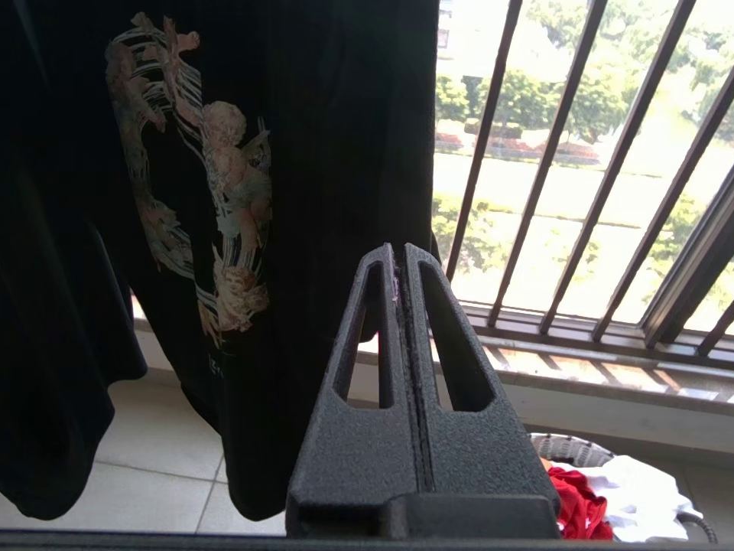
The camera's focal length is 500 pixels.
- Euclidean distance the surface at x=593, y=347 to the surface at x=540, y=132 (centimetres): 55.6
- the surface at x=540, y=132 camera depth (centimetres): 91.7
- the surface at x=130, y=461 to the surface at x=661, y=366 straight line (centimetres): 131.2
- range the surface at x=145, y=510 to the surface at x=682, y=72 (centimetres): 138.2
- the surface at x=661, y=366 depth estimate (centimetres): 120.4
